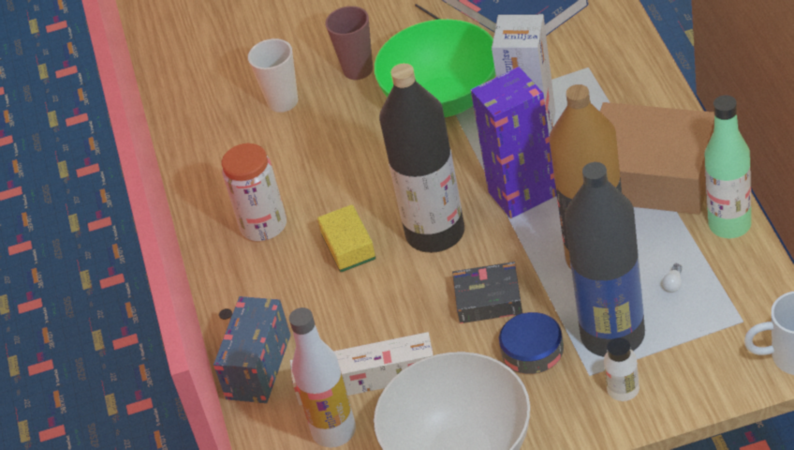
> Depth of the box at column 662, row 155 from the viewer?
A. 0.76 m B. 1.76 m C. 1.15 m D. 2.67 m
D
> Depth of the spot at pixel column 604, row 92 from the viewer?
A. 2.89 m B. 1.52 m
A
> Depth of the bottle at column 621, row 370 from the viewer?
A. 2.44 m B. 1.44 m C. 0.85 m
A
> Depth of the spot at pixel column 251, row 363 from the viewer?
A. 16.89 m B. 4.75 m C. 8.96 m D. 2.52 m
D
